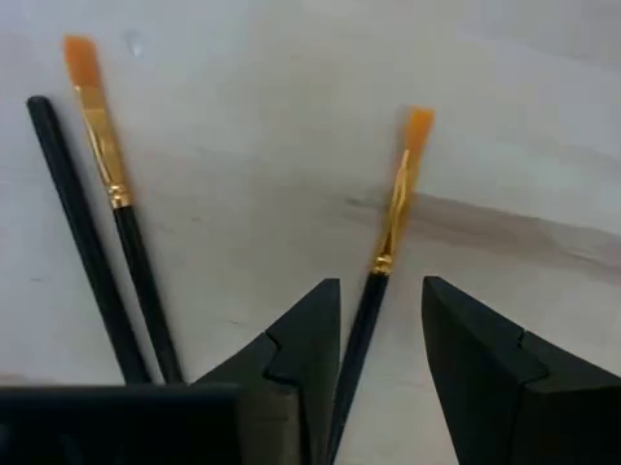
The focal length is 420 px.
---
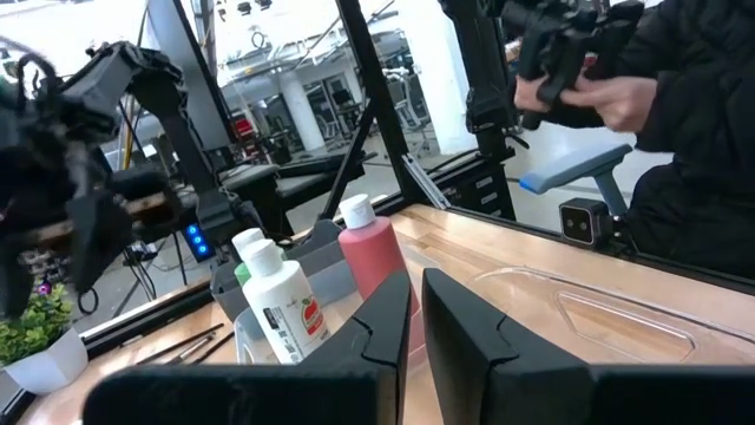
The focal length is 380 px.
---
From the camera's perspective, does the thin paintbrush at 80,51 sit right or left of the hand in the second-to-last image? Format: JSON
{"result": "left"}

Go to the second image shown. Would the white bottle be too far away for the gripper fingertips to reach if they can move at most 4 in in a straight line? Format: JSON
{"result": true}

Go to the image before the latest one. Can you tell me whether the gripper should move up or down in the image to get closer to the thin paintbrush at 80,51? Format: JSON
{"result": "up"}

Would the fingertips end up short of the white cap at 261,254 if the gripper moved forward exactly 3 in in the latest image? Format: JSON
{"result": true}

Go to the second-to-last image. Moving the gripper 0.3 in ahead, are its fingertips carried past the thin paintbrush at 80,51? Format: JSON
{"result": false}

